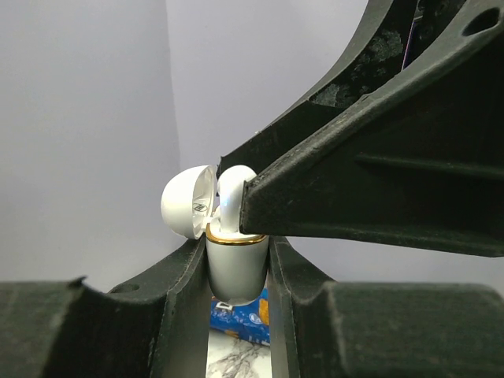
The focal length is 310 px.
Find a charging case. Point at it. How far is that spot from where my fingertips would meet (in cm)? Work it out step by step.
Where the fingertips would meet: pixel (240, 231), depth: about 14.9 cm
Charging case: pixel (237, 255), depth: about 10.3 cm
Forward = object depth - fingertip depth = 10.3 - 14.9 = -4.6 cm
Right of the fingertips: about 0.1 cm
Down from the fingertips: about 0.2 cm
Distance = sqrt(forward^2 + right^2 + down^2) = sqrt((-4.6)^2 + 0.1^2 + 0.2^2) = 4.6 cm
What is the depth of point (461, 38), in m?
0.078
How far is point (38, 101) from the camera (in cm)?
55.6
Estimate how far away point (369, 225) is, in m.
0.093
